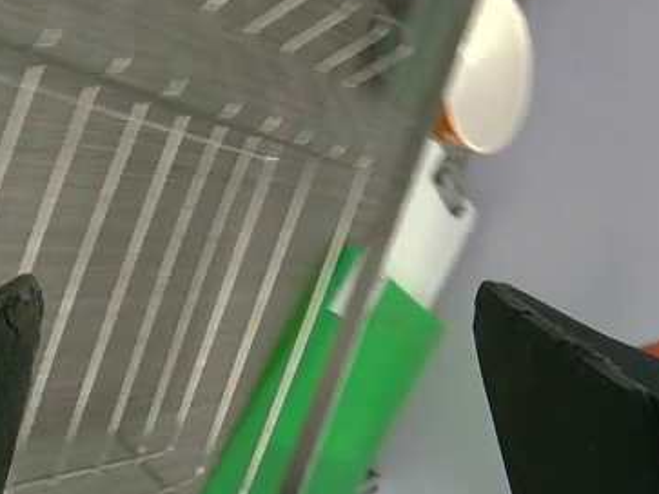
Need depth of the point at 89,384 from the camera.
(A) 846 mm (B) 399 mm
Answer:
B
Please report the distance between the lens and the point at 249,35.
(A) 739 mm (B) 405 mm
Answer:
B
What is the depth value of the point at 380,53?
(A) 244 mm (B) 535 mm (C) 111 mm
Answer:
B
